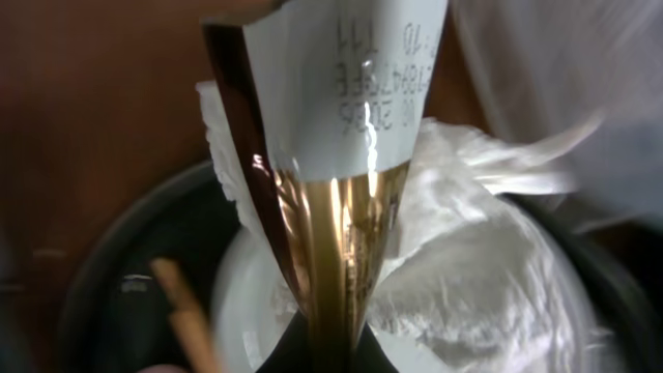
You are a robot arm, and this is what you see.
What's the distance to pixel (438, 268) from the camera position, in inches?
7.3 inches.

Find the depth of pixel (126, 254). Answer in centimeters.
21.8 centimeters.

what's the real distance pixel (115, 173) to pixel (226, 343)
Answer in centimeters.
13.6 centimeters.

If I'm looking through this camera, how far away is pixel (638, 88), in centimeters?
16.0 centimeters.

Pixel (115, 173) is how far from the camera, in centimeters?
22.7 centimeters.

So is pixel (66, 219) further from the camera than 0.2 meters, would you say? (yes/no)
Yes.

